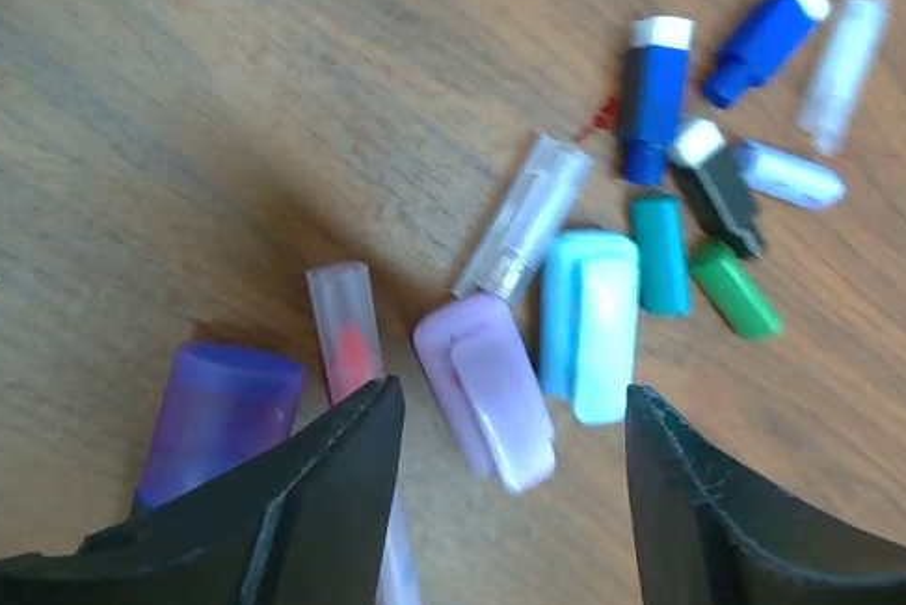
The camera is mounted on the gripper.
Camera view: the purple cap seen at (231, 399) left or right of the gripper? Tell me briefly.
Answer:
For the purple cap seen at (231, 399), it's left.
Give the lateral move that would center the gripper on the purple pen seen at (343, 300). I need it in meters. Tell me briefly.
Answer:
0.036 metres to the left to line up with the purple pen seen at (343, 300).
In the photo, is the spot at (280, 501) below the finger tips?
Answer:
Yes.
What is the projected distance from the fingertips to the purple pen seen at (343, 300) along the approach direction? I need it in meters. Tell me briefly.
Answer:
Around 0.018 metres to go.
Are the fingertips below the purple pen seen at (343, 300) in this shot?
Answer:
Yes.
